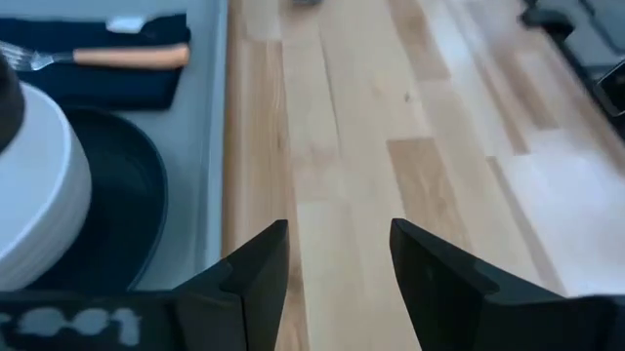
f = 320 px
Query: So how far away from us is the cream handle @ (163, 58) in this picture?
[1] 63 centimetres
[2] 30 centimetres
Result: [2]
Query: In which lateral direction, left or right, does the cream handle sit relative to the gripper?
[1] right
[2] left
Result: [2]
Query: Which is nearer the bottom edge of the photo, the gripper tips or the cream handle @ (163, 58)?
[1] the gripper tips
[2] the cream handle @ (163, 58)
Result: [1]
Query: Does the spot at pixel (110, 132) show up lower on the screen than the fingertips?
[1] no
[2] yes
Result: [1]
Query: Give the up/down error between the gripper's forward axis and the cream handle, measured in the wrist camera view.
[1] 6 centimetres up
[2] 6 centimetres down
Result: [1]
